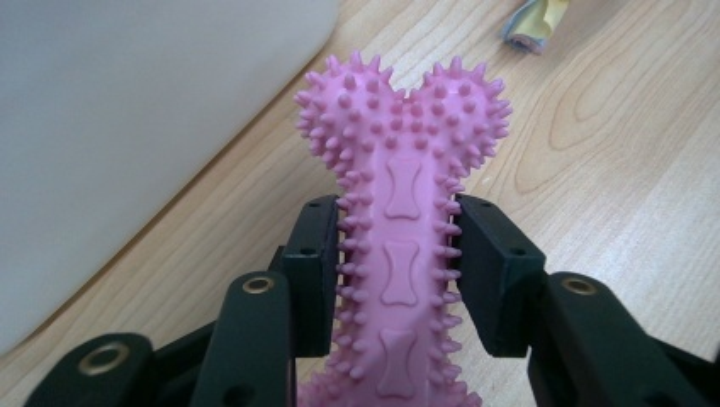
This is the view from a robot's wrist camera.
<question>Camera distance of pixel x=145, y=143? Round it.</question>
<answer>Looks like 0.13 m.</answer>
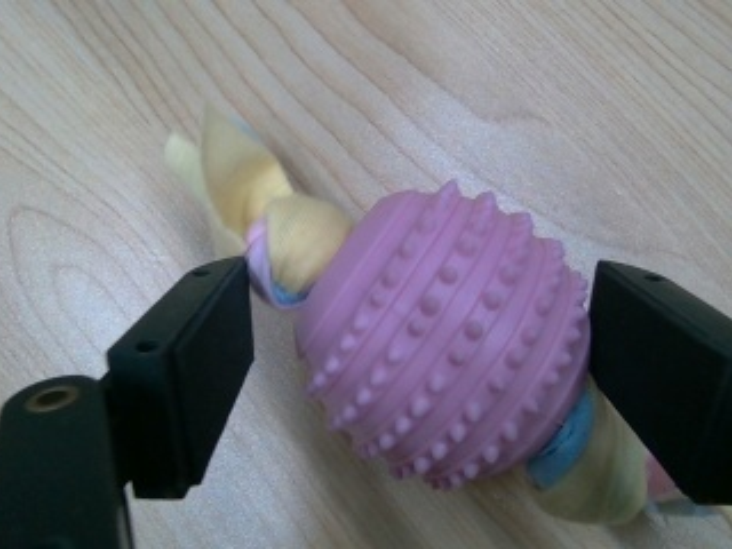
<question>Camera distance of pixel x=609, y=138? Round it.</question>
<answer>Looks like 0.14 m.</answer>
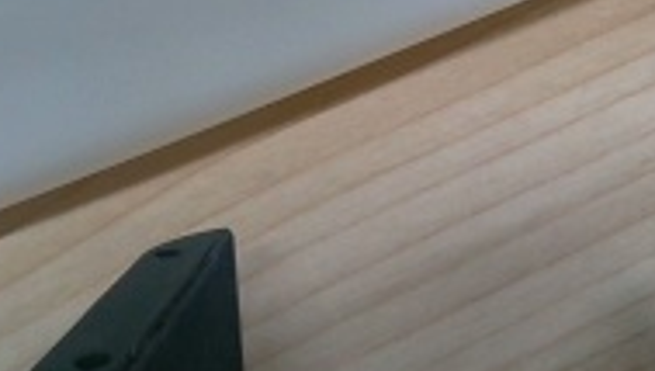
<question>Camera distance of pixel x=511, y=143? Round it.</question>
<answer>Looks like 0.12 m.</answer>
